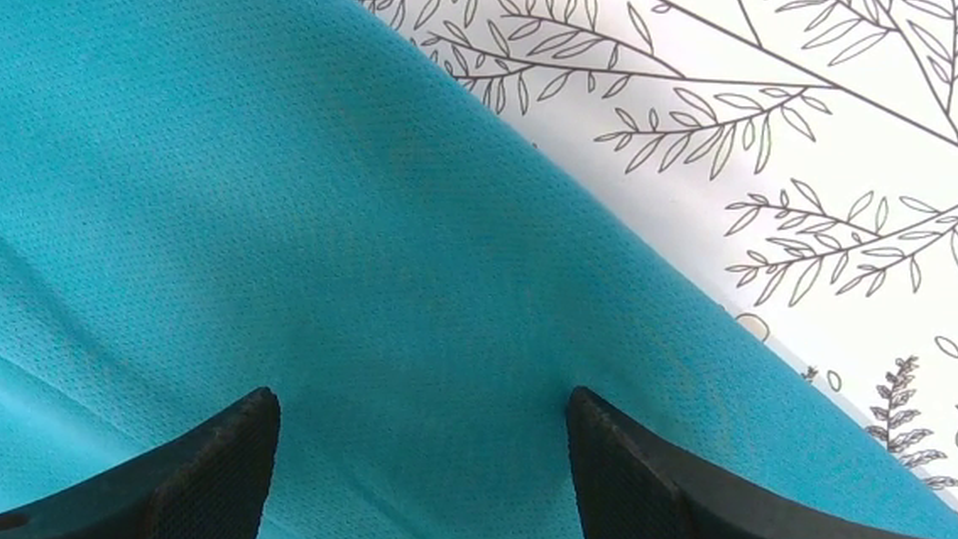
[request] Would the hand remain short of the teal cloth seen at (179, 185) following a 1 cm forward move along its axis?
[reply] yes
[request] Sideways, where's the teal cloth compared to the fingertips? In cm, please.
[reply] 5.3 cm left
